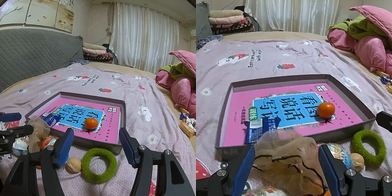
Prompt: What's the distance to the shallow box at [353, 101] from the camera position, in cm? Round it. Digits only.
Response: 31

Prompt: distance camera the surface at [323, 18]
I need it in cm. Round it. Digits only.
Response: 259

Prompt: Estimate how far the surface at [323, 18] lies from the shallow box at [353, 101] in the physical scene. I need it in cm. Round it. Digits only.
Response: 300

Prompt: How far is the surface at [220, 78] to the surface at [263, 195], in cm? Round it. Digits only.
Response: 41

Prompt: Relative to the camera, is the surface at [263, 195] nearer than the surface at [220, 78]?
Response: yes

Prompt: Find the distance between the surface at [330, 9] and the camera. I need it in cm. Round it. Digits only.
Response: 248

